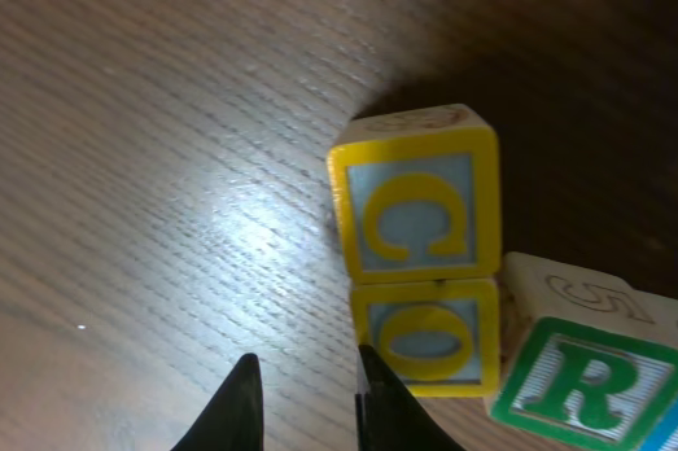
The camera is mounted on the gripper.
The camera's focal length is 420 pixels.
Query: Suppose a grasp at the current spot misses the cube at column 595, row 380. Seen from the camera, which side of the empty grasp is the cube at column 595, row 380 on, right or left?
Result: right
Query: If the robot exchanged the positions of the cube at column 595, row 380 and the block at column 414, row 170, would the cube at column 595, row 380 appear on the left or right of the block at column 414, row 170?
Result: left
